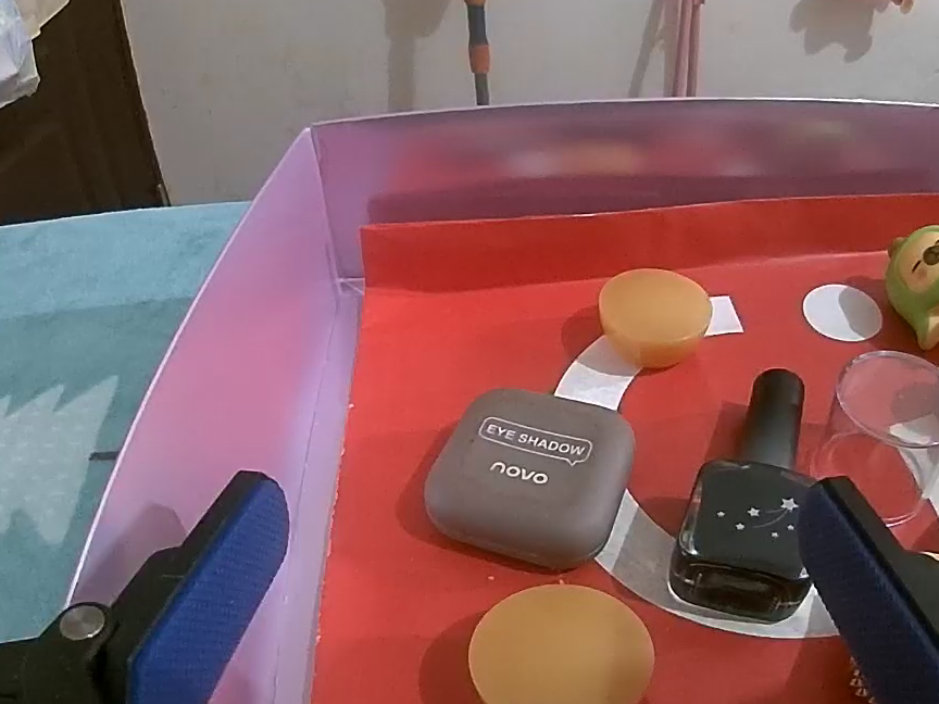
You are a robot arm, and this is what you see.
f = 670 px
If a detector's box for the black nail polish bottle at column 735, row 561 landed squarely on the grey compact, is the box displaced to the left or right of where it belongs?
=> Left.
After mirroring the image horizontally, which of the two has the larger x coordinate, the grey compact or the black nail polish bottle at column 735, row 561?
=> The grey compact.
